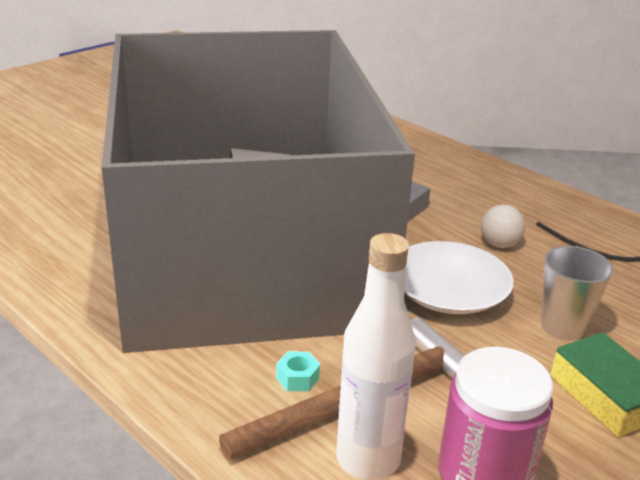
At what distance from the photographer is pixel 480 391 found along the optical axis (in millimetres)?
660

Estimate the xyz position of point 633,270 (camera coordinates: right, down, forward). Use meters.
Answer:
(0.402, 0.039, 1.039)

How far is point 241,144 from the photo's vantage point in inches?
46.78

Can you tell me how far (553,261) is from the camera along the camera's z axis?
91.4 centimetres

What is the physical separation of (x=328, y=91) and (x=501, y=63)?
2272 mm

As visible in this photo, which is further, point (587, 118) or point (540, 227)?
point (587, 118)

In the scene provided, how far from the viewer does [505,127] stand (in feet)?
11.189

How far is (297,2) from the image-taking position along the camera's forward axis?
3.156 meters

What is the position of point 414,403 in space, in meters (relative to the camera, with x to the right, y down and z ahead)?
(0.095, 0.164, 0.813)

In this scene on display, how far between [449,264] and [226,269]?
31.9 centimetres

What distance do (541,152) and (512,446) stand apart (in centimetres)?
292.2

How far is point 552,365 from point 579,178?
2514 millimetres

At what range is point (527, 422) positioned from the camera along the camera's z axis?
655mm

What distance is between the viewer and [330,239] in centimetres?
83.2

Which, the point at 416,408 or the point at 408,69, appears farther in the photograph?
the point at 408,69

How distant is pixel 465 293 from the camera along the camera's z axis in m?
0.973

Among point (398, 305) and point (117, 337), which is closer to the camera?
point (398, 305)
